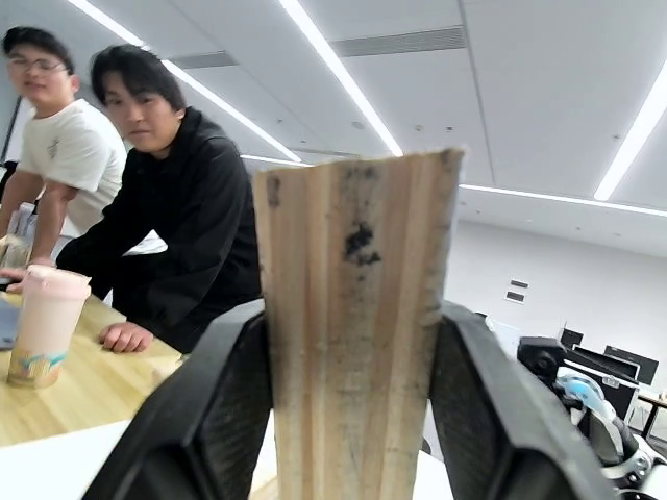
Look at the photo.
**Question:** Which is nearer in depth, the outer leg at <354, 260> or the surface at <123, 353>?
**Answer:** outer leg at <354, 260>

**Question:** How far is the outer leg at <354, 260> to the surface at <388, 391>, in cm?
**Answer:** 3.6

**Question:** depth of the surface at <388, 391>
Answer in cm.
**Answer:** 8.1

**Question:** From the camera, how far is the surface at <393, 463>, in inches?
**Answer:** 3.4

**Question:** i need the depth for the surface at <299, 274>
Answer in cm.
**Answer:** 7.3

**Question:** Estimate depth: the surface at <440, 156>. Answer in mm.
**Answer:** 64

